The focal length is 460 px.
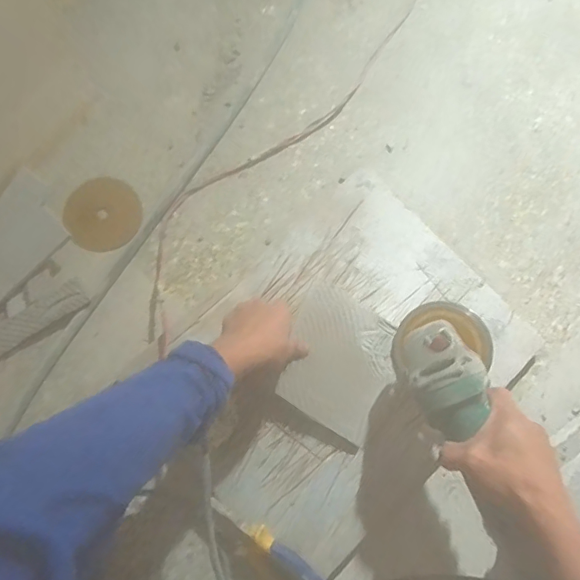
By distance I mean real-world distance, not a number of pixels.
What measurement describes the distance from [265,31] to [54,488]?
0.684 metres

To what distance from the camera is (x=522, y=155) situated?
0.694 m

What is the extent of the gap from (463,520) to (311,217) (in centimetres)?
42.4

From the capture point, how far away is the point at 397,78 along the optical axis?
704 mm

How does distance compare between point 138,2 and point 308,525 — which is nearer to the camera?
point 308,525

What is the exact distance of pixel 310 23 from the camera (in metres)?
0.720

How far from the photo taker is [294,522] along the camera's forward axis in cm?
53.6

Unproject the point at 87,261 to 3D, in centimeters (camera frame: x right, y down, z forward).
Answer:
(-26.3, -3.7, 59.4)

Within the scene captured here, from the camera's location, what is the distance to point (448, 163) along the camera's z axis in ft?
2.234

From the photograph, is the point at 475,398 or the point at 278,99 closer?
the point at 475,398

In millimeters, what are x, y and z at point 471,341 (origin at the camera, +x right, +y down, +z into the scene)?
(205, 58, 533)

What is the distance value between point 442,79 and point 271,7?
0.293 metres

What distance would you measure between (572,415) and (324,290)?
1.188 feet

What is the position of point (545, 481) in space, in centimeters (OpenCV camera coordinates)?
(20.6, 15.4, 38.5)

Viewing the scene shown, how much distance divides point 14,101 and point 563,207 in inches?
28.99

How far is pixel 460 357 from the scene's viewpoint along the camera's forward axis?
46.5cm

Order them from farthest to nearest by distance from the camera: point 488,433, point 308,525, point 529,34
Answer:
1. point 529,34
2. point 308,525
3. point 488,433

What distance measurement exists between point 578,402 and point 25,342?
709 millimetres

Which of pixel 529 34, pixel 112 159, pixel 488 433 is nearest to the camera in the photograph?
pixel 488 433

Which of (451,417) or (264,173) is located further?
(264,173)

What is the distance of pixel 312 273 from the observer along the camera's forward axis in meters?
0.604

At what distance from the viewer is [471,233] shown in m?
0.658

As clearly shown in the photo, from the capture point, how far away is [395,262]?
2.020ft
